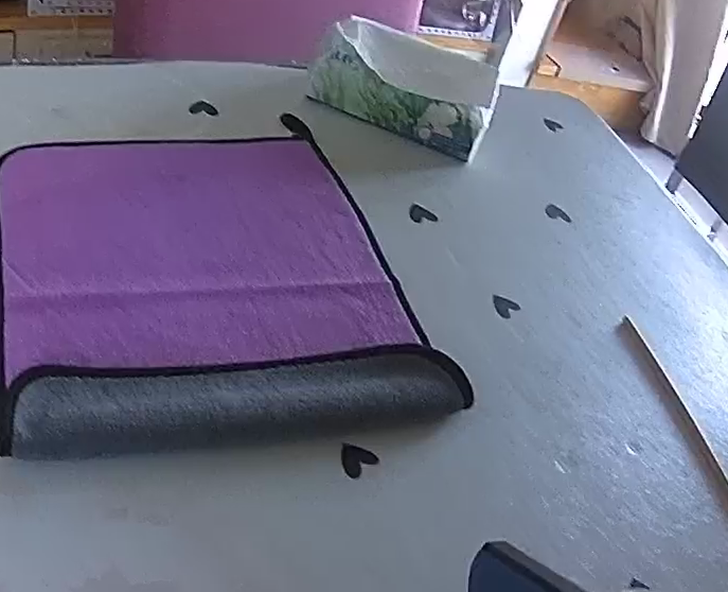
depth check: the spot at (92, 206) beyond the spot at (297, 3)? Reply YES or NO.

NO.

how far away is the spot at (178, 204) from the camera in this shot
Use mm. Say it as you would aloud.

Five hundred ninety-eight millimetres.

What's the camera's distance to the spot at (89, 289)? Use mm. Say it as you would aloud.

Five hundred six millimetres.

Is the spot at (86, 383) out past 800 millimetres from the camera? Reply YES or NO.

NO.

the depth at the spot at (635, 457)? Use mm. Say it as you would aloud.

Five hundred fifty-five millimetres.

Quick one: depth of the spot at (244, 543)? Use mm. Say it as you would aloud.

Four hundred twelve millimetres.

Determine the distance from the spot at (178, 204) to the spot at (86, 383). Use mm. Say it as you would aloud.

Two hundred three millimetres.

